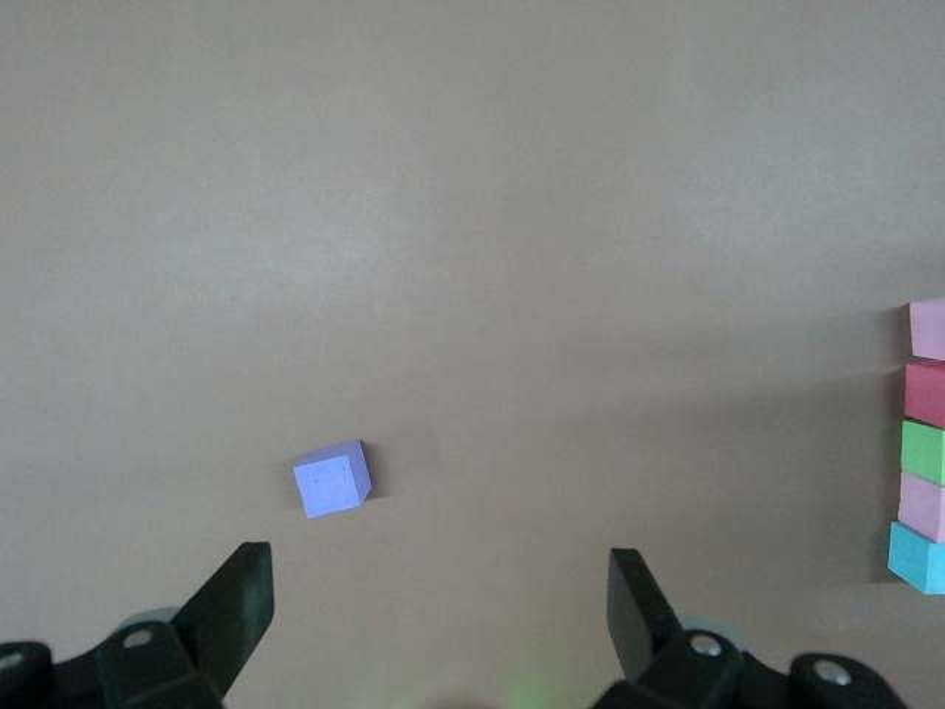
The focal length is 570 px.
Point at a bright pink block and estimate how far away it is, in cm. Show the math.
Pixel: (920, 380)
Edges: (925, 362), (925, 421)
Size in the image = 421 − 362 = 59 px
Physical size ≈ 6.5 cm
Depth = focal length × physical size ÷ size in the image = 570 × 6.5 ÷ 59 = 62.8 cm
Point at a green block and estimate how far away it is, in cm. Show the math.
Pixel: (923, 442)
Edges: (922, 424), (922, 476)
Size in the image = 476 − 424 = 52 px
Physical size ≈ 5.7 cm
Depth = focal length × physical size ÷ size in the image = 570 × 5.7 ÷ 52 = 62.5 cm
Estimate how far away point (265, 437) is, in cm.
67.2
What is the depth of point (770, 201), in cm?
61.8
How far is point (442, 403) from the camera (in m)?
0.660
